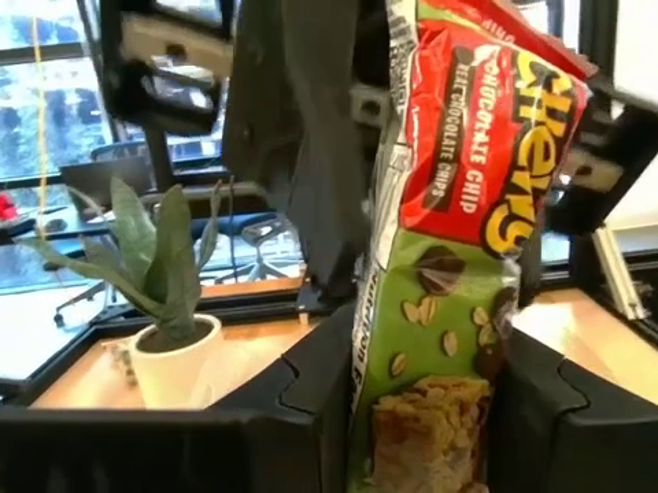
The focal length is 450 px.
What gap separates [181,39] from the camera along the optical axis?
5.69 inches

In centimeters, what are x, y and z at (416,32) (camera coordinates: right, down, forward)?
(1.4, -3.4, 6.9)

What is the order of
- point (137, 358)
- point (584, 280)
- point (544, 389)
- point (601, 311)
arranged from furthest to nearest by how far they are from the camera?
point (584, 280) > point (601, 311) > point (137, 358) > point (544, 389)

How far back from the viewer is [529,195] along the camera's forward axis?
0.224 ft

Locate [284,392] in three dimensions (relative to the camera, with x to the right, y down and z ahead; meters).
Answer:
(-0.007, 0.022, 0.066)

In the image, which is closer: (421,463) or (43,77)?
(421,463)

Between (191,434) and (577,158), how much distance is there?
16.6 cm

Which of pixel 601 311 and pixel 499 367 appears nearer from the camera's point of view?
pixel 499 367

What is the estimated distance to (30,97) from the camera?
3142mm

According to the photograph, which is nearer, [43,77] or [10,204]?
[10,204]

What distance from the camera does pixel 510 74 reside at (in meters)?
0.066

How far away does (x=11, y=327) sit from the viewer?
9.822 ft

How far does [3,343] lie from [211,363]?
2972mm

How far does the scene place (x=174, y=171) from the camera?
110.2 centimetres

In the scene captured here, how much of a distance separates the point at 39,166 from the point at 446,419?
383.0 centimetres

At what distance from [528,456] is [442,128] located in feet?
0.182

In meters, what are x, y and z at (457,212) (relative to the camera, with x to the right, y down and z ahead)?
(0.020, -0.005, 0.068)

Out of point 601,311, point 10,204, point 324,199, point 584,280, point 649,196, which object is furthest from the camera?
point 649,196

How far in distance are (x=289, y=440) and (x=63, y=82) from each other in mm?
3853

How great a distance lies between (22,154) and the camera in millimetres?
3227

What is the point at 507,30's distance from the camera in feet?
0.239

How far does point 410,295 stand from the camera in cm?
7.1

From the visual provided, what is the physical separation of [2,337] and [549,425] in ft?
11.545
